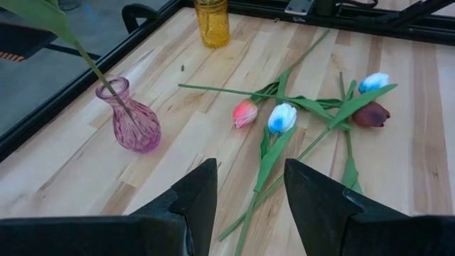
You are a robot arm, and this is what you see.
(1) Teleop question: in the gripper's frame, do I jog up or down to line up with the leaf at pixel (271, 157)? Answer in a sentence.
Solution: To aim directly at the leaf at pixel (271, 157), the end effector must shift, in its own frame, down.
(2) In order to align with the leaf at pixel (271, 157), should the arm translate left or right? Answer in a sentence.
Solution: Measured against the claw, the leaf at pixel (271, 157) lies right.
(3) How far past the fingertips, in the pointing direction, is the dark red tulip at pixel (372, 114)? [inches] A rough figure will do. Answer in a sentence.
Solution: The gripper's remaining advance to be level with the dark red tulip at pixel (372, 114) is 8 inches.
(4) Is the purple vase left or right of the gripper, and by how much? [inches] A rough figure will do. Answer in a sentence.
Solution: To be in line with the purple vase, the fingertips should slide 5 inches left.
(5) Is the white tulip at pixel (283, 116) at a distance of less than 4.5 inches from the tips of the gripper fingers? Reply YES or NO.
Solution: NO
